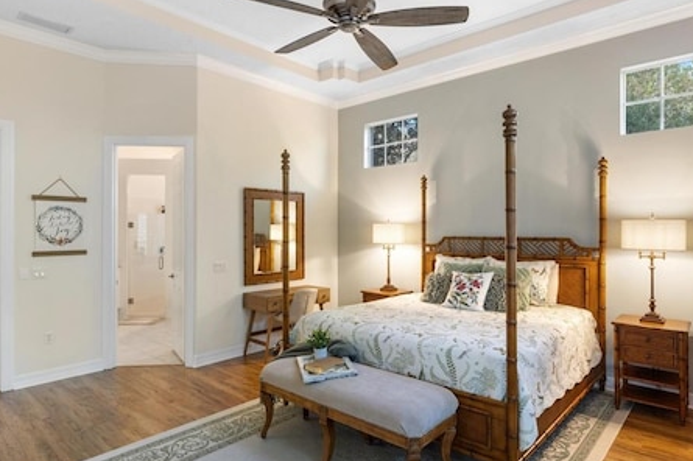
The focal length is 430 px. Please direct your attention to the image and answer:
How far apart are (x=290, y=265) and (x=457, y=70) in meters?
3.19

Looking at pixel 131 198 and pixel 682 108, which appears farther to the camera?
pixel 131 198

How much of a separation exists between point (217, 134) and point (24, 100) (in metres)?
1.75

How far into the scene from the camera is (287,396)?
2856 mm

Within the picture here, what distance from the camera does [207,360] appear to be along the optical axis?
486cm

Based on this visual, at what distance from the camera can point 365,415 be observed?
7.79 ft

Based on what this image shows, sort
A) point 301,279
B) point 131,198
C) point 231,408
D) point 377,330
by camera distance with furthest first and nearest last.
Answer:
1. point 131,198
2. point 301,279
3. point 231,408
4. point 377,330

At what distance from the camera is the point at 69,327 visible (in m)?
4.46

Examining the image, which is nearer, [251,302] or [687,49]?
[687,49]

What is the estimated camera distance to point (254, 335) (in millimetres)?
5330

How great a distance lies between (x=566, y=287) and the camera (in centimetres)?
401

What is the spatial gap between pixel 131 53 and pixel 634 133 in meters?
5.09

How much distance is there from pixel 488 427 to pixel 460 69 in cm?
394

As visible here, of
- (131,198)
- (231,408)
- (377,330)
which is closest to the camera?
(377,330)

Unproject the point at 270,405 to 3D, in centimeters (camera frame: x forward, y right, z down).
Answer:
(306, -54, 125)

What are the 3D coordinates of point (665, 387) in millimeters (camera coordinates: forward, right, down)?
(3202, 2504, 1228)

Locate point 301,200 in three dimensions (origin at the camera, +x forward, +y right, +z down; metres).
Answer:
(5.88, -0.60, -0.41)

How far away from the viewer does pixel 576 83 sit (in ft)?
13.3

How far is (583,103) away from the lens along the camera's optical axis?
13.2 feet

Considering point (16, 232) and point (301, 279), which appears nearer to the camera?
point (16, 232)

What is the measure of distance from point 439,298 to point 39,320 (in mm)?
3877

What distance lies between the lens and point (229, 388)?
4.13 meters

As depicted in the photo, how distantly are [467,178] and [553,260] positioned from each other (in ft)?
4.47
